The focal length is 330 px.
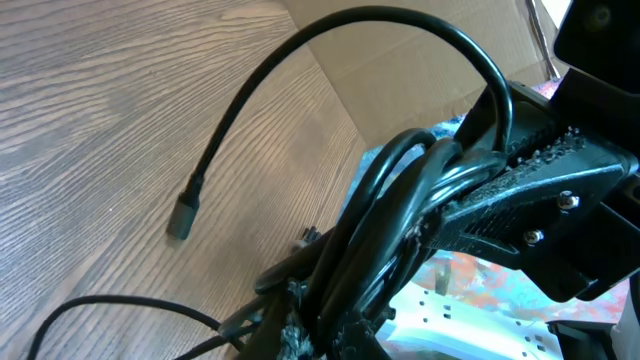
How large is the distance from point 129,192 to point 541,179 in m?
0.365

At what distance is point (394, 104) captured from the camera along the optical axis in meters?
0.812

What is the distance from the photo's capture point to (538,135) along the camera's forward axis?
0.136 metres

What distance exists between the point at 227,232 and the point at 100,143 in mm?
179

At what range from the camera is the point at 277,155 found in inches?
22.35

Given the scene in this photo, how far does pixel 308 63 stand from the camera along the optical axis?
0.769 m

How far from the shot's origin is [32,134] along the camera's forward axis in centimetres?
29.1

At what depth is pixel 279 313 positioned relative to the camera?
2.84 inches

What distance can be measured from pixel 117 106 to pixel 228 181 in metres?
0.163

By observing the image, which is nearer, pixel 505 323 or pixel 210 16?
pixel 505 323

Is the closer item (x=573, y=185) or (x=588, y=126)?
(x=573, y=185)

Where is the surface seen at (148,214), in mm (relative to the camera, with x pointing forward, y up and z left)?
(355, -37, 189)

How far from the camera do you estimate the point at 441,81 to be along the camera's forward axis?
2.450 feet

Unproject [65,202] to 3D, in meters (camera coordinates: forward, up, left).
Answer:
(0.296, -0.020, 0.235)

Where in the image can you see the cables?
(401,190)

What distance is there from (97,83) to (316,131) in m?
0.422

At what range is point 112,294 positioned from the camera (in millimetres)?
304

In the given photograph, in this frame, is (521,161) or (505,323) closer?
(521,161)
